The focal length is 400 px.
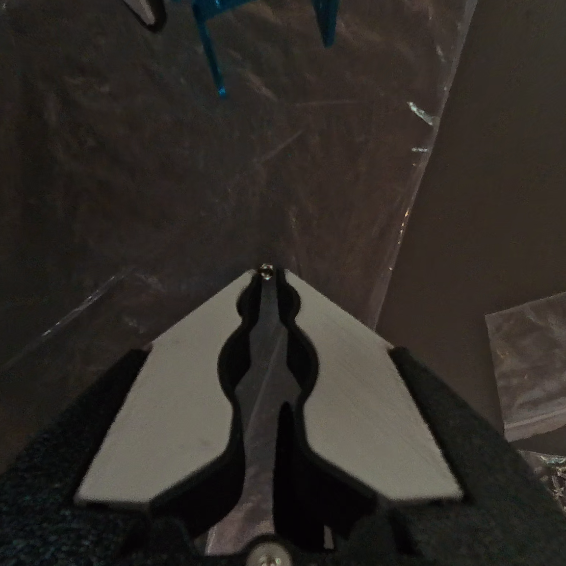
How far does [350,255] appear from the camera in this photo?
157mm

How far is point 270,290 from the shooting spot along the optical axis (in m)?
0.158

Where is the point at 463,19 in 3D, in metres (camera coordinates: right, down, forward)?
(0.062, -0.090, 0.146)

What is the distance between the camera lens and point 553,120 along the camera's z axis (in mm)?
153

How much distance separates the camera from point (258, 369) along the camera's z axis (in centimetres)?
16.3

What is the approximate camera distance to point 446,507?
0.060 meters

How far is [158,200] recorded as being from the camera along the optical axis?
0.151m

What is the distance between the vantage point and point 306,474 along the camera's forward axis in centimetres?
6.9

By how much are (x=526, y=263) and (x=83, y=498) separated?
6.63 inches

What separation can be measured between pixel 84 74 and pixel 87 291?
77 mm

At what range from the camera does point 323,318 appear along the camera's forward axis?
106 millimetres

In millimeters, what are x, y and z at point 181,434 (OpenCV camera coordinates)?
(-19, 29, 72)

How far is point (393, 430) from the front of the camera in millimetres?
73

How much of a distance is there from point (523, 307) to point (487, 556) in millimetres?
133

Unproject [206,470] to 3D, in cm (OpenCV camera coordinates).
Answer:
(-1.3, 3.2, 6.5)
